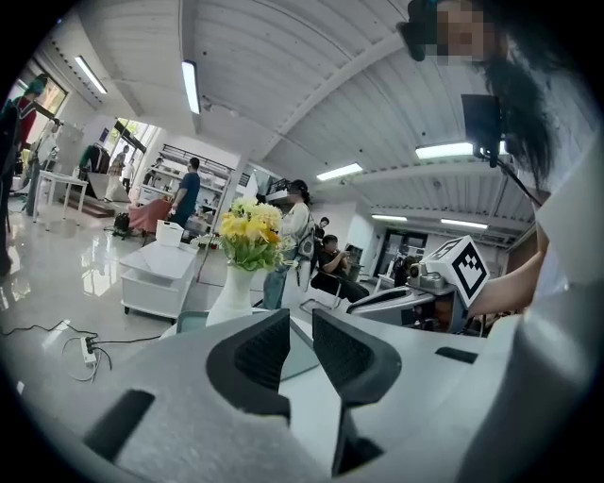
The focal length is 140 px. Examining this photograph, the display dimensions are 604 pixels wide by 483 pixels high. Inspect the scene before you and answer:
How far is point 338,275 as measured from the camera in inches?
71.02

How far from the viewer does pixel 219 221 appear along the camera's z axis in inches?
126.43

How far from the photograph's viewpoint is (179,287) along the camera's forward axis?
0.871 metres

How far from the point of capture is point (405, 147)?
5.900 feet

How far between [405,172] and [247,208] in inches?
123.03

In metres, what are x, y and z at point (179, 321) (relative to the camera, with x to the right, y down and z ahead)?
(-0.295, 0.195, 0.252)

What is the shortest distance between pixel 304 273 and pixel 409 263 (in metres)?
1.473

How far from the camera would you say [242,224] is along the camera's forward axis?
0.251 m

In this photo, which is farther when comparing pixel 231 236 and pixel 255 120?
pixel 255 120

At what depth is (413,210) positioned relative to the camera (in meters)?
3.638

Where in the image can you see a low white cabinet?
(155, 273)

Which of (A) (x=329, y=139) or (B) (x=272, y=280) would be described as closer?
(B) (x=272, y=280)

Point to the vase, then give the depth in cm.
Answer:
(233,292), 24.0 cm

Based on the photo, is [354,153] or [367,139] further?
[354,153]

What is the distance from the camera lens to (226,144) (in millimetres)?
3154

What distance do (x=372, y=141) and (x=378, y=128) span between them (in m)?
0.311

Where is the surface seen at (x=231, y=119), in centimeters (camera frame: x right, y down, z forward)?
(-147.5, -253.6, 225.5)

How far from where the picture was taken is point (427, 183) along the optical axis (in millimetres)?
2348

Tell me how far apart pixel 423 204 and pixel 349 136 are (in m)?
2.865
